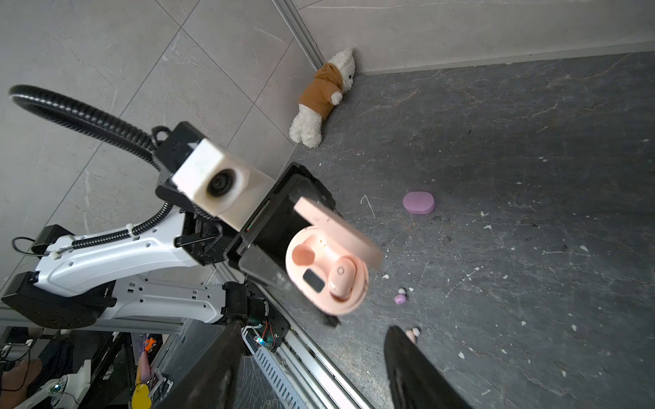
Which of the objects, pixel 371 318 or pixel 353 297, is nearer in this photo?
pixel 353 297

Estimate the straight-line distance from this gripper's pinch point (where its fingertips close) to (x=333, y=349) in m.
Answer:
0.432

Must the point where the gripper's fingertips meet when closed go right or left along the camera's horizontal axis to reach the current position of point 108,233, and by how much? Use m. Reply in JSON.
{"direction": "left", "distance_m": 0.260}

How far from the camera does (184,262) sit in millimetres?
290

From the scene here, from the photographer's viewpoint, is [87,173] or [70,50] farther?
[87,173]

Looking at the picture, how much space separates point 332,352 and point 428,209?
32.8 cm

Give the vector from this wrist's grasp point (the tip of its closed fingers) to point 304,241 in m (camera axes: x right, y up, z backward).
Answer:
(-0.008, 0.028, -0.058)

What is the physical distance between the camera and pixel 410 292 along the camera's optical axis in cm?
42.7

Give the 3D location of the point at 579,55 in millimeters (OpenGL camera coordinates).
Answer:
(489, 259, -425)

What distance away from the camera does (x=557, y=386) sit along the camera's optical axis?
29.1 cm

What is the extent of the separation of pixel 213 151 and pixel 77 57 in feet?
2.059

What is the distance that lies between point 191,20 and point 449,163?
2.327 ft

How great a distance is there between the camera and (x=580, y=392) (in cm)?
28.0

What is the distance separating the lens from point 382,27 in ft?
2.031

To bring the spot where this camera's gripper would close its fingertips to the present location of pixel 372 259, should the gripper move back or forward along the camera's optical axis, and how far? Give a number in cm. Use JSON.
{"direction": "forward", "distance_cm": 2.4}

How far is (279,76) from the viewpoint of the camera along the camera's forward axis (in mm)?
790

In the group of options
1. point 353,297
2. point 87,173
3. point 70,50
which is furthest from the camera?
point 87,173

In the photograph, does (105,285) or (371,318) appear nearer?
(105,285)

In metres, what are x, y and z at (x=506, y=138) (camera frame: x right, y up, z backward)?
(0.365, 0.118, -0.437)

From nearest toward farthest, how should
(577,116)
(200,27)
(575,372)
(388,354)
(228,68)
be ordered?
(388,354) → (575,372) → (577,116) → (200,27) → (228,68)

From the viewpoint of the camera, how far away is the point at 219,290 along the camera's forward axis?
49.3 centimetres

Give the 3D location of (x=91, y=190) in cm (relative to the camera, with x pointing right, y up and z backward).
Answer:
(-54.5, 3.5, -55.6)

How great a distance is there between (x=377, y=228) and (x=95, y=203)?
69.0 centimetres

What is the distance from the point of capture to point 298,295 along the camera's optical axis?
146 mm

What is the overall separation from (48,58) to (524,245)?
932mm

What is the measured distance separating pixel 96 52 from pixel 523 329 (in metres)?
0.924

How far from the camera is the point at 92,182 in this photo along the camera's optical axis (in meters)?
0.555
